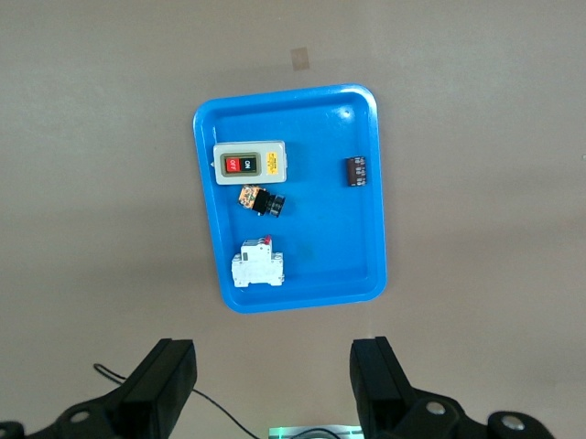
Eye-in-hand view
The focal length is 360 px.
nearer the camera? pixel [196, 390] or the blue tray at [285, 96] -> the blue tray at [285, 96]
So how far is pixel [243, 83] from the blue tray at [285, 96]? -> about 7 centimetres
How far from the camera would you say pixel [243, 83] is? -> about 52 centimetres
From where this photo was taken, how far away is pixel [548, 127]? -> about 54 centimetres
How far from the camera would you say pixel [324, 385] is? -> about 64 centimetres
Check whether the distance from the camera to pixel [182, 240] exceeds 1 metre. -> nope
